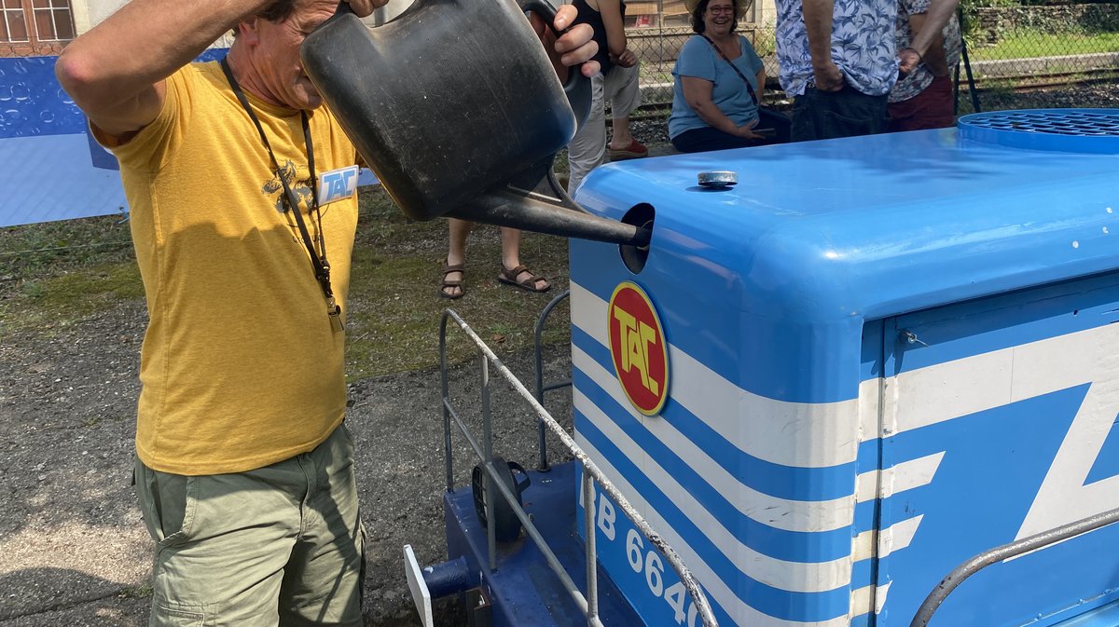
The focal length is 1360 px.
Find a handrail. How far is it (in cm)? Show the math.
Location: (539, 376)
Opposite edges: (542, 470), (553, 298)
Size in pixels = √((553 - 542)² + (470 - 298)²) = 172 px
True size ≈ 35.0 cm
Depth = focal length × true size / size in pixels = 1360 × 35.0 / 172 = 276.7 cm
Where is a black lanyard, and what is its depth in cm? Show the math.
Location: (293, 197)
Opposite edges: (224, 60), (340, 325)
Size in pixels = √((340 - 224)² + (325 - 60)²) = 289 px
True size ≈ 45.7 cm
Depth = focal length × true size / size in pixels = 1360 × 45.7 / 289 = 215.1 cm
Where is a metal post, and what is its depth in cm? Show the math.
Location: (488, 464)
Opposite edges: (483, 354), (492, 569)
Size in pixels = √((492 - 483)² + (569 - 354)²) = 215 px
True size ≈ 37.6 cm
Depth = focal length × true size / size in pixels = 1360 × 37.6 / 215 = 237.8 cm
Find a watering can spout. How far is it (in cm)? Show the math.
Location: (548, 216)
Opposite edges: (449, 211), (651, 236)
Size in pixels = √((651 - 449)² + (236 - 211)²) = 204 px
True size ≈ 27.2 cm
Depth = focal length × true size / size in pixels = 1360 × 27.2 / 204 = 181.3 cm
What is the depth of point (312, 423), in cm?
217.3
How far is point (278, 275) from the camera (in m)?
2.08
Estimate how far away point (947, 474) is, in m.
1.85
